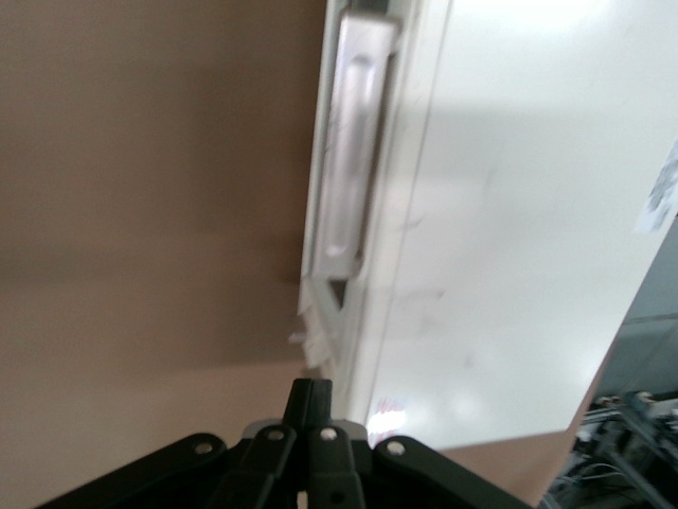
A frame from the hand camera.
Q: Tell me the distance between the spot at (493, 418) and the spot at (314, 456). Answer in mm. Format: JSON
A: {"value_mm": 255}
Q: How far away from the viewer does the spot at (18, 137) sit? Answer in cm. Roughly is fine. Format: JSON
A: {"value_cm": 32}
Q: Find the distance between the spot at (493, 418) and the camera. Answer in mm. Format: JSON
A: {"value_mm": 309}
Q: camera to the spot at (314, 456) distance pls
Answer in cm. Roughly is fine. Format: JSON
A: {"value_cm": 10}
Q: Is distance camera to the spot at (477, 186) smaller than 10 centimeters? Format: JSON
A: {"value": false}
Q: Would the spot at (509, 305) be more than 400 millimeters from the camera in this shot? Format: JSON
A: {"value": false}
